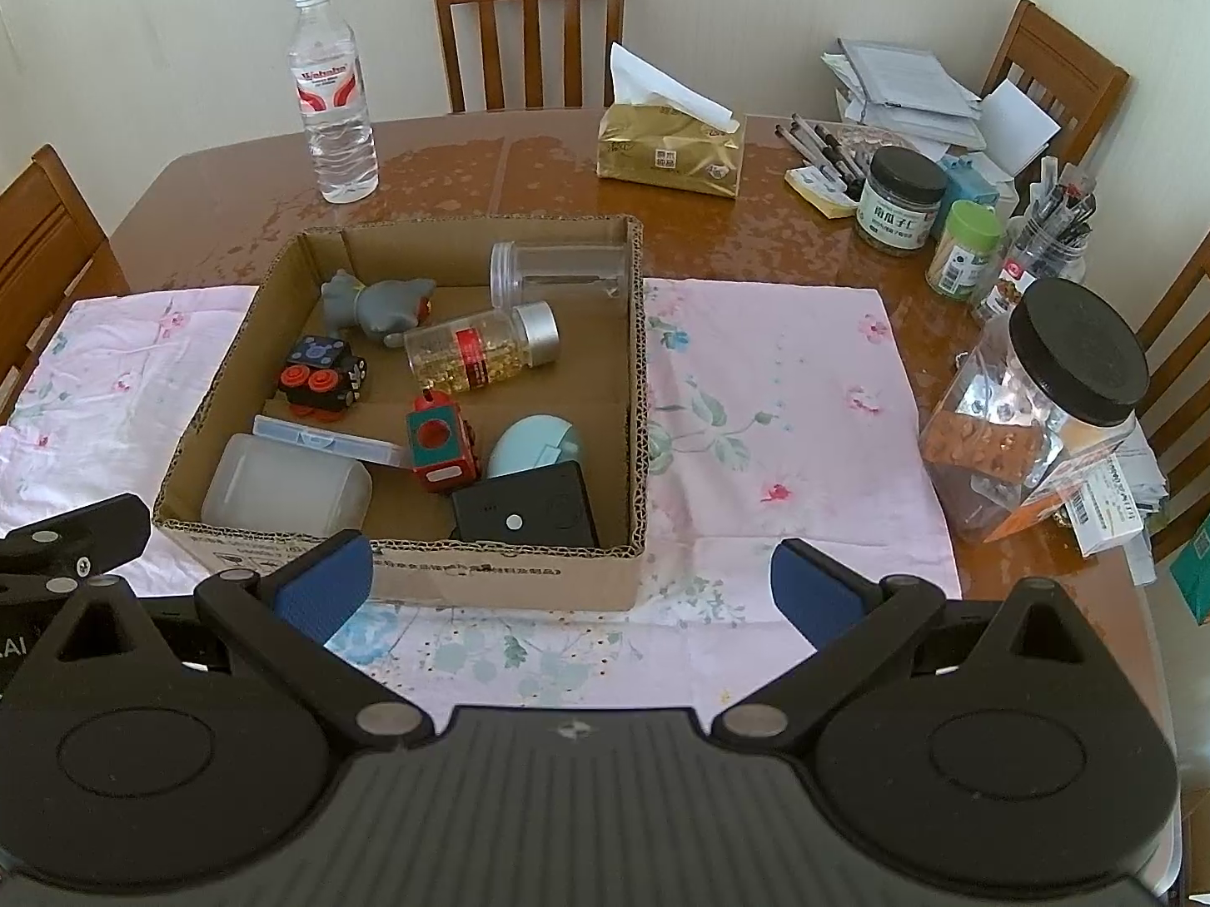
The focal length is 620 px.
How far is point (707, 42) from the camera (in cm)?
115.3
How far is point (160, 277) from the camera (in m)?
0.511
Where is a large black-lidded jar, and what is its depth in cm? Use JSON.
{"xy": [1037, 407], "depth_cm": 25.3}
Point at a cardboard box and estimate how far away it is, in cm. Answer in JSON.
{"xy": [211, 407], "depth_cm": 32.1}
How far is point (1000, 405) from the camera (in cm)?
28.7
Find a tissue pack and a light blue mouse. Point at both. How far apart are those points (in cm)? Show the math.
Tissue pack: pixel (669, 151), depth ≈ 51.9 cm
Light blue mouse: pixel (533, 444), depth ≈ 33.3 cm
Gap across the image ≈ 26.8 cm
Depth gap = 51.9 - 33.3 = 18.6 cm
Total distance = sqrt(gap across the image^2 + depth gap^2) = sqrt(26.8^2 + 18.6^2) = 32.6 cm
